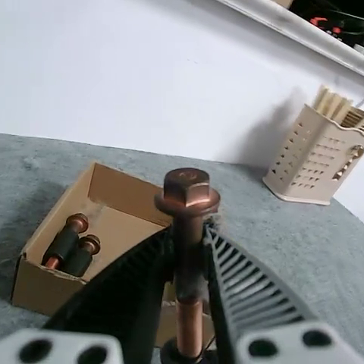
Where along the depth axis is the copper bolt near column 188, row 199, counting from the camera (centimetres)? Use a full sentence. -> The distance between the lens and the copper bolt near column 188, row 199 is 11.2cm.
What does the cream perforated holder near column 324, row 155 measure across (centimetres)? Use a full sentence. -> The true width of the cream perforated holder near column 324, row 155 is 14.9cm.
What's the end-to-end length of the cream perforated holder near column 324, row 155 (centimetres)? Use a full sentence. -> The length of the cream perforated holder near column 324, row 155 is about 22.8cm.
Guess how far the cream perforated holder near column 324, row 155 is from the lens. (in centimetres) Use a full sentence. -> The camera is separated from the cream perforated holder near column 324, row 155 by 62.2cm.
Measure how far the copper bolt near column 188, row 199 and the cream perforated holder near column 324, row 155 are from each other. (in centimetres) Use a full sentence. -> Measured point to point, the copper bolt near column 188, row 199 and the cream perforated holder near column 324, row 155 are 56.3cm apart.
